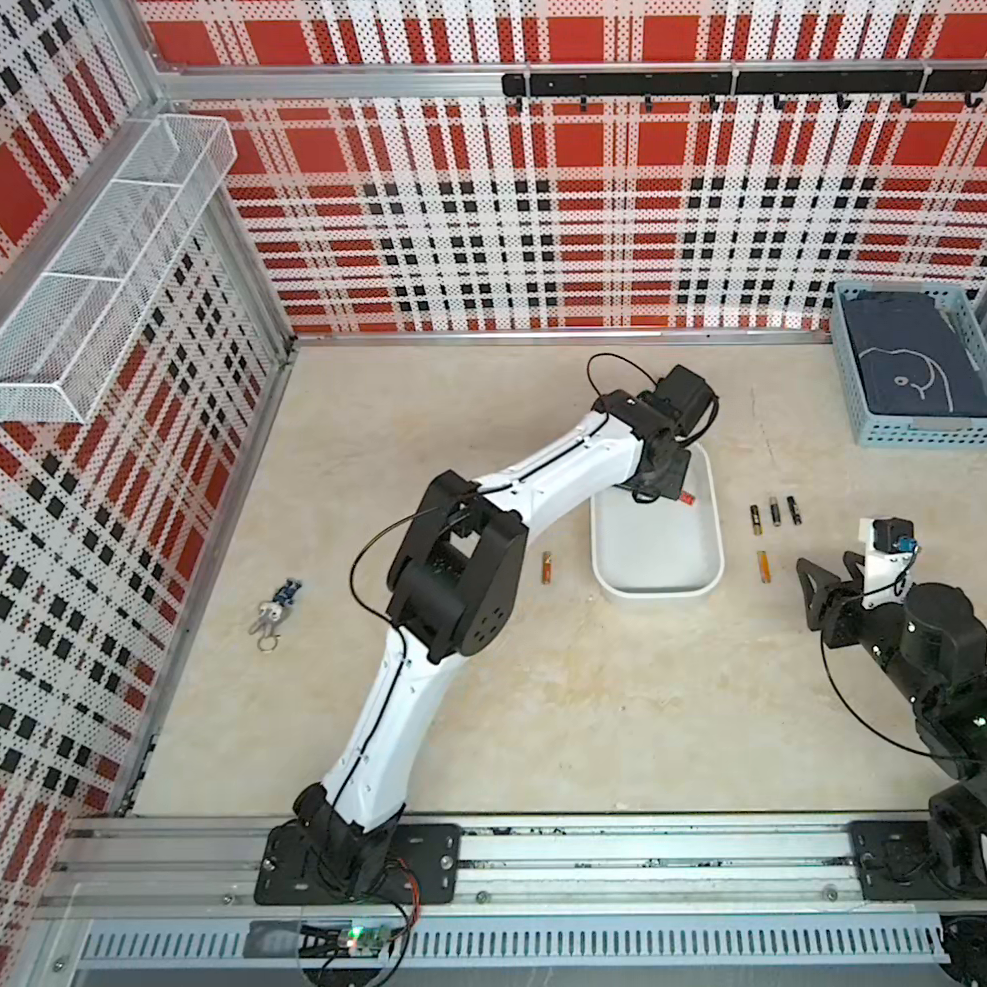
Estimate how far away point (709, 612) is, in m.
0.925
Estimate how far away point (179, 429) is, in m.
0.988
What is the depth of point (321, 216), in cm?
109.5
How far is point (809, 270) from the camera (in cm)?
120.6
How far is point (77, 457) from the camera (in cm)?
79.1
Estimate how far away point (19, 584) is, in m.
0.716
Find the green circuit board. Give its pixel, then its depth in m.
(368, 939), 0.699 m
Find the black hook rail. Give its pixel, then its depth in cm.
(973, 82), 90.3 cm
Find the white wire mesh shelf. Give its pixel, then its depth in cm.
(52, 362), 69.3 cm
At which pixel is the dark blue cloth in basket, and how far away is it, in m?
(911, 359), 1.085 m
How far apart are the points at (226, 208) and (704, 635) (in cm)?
89.4
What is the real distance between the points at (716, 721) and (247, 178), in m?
0.959
